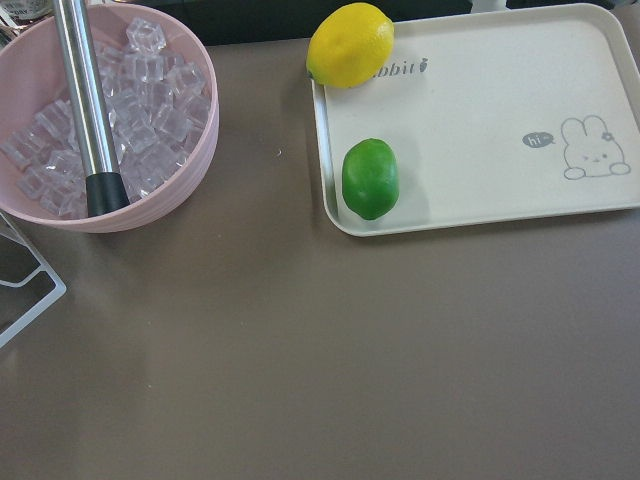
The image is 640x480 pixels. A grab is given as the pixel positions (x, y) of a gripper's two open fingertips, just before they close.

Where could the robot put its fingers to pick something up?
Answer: [[330, 186], [408, 184]]

